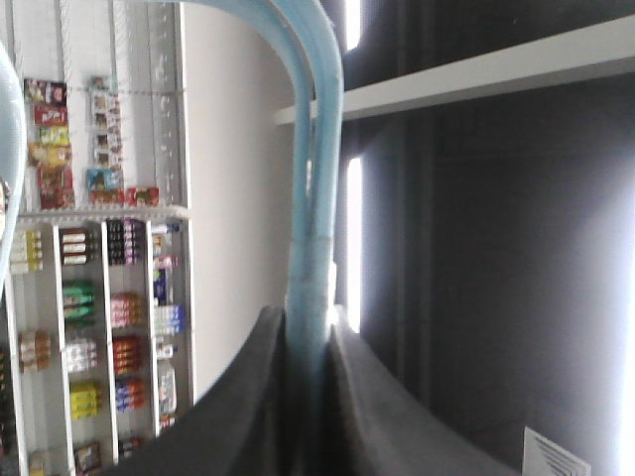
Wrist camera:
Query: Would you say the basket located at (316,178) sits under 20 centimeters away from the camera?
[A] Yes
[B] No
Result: A
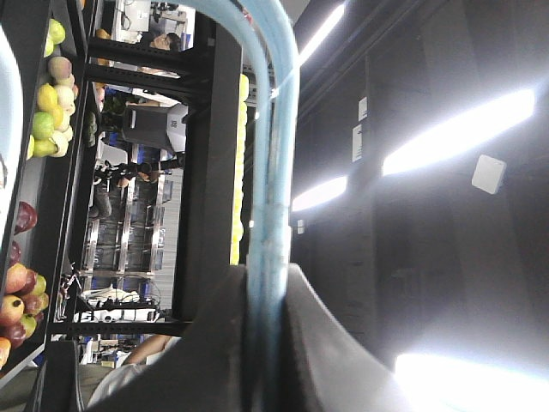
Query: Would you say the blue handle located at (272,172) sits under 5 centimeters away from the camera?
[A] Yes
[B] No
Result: B
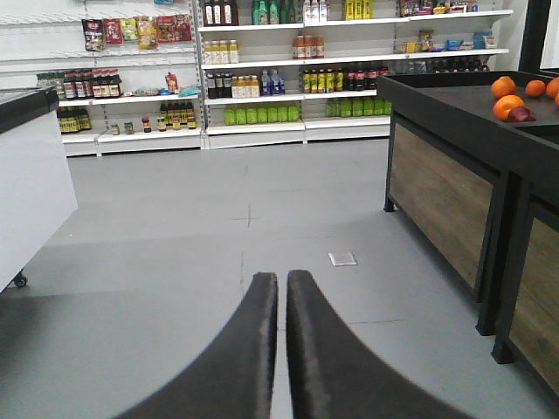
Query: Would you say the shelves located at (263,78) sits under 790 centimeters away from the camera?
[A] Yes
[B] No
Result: A
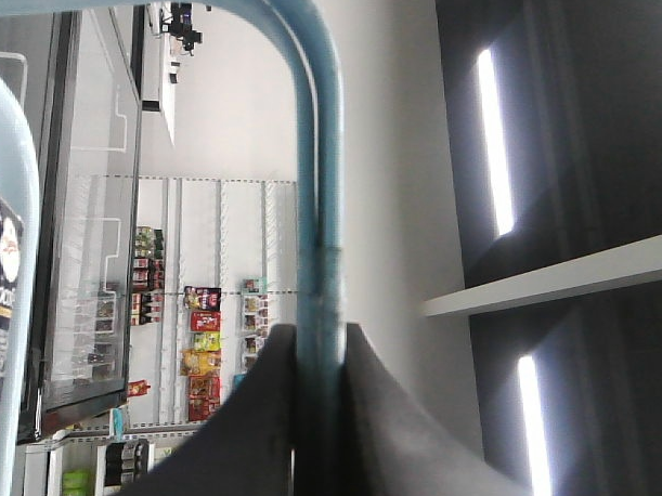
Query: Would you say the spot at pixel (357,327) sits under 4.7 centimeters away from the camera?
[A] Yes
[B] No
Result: B
